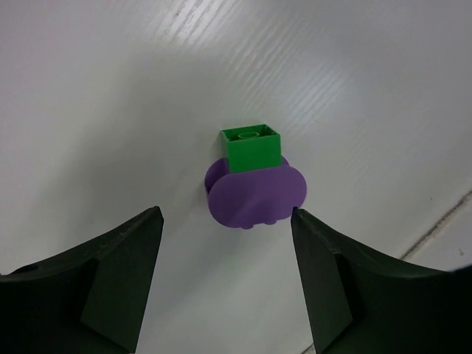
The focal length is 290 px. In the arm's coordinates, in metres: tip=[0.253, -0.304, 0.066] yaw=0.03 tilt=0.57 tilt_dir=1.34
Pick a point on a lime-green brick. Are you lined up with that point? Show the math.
Lime-green brick: pixel (251, 147)
Spot straight below the gripper: (220, 194)
Gap right in the image ~ 0.020 m
Gap up in the image ~ 0.028 m
Image right, in the arm's axes = (cos(yaw), sin(yaw)) = (cos(0.03), sin(0.03)) = (1.000, 0.030)
Image up, in the arm's axes = (-sin(yaw), cos(yaw)) = (-0.030, 1.000)
Move = gap right * image right + gap up * image up = 0.020 * (1.000, 0.030) + 0.028 * (-0.030, 1.000) = (0.019, 0.029) m
Goal = tip + move = (0.253, -0.304) + (0.019, 0.029) = (0.272, -0.275) m
Distance to move = sqrt(0.019**2 + 0.029**2) = 0.035 m
Lined up (within 0.02 m)? 0.035 >= 0.02, so no
